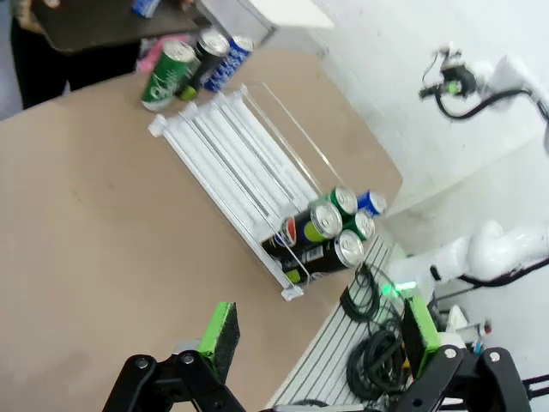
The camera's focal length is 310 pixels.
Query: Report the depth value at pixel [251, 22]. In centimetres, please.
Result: 150.4
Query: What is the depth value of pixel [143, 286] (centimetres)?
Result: 38.5
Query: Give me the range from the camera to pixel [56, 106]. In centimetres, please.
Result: 38.5
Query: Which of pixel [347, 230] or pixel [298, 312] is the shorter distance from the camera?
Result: pixel [347, 230]
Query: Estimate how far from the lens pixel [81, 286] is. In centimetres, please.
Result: 33.4
